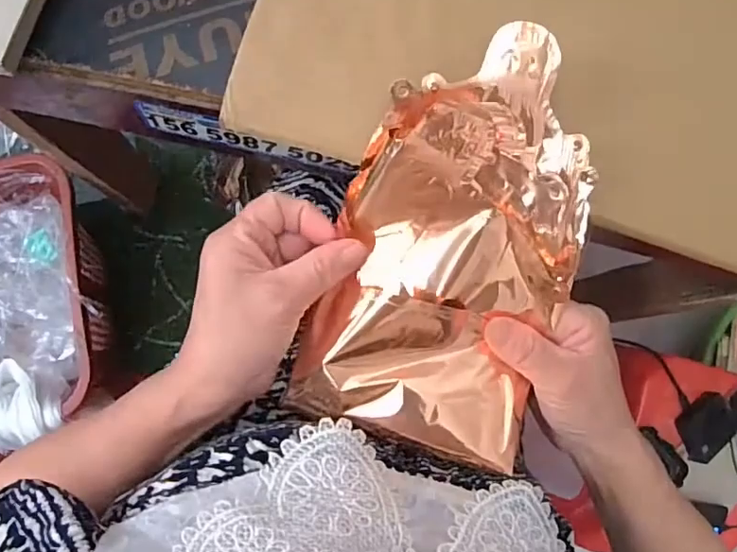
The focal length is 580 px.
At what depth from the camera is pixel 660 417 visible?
0.684 meters

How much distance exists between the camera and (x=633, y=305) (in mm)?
728

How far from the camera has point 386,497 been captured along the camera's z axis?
0.269 meters

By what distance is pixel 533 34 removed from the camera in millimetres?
289

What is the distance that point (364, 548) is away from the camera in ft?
0.794

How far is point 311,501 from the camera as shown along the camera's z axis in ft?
0.837

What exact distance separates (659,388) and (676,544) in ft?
1.404

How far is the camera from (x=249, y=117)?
1.022 feet

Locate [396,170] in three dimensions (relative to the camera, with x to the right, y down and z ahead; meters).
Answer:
(0.015, -0.056, 0.305)

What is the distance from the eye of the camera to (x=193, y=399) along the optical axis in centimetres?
29.7

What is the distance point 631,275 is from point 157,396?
599mm

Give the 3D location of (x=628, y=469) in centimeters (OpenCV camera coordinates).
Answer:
(15.9, 12.1, 31.8)

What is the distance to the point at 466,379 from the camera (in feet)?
1.072

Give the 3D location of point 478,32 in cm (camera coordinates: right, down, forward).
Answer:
(6.9, -15.0, 33.3)
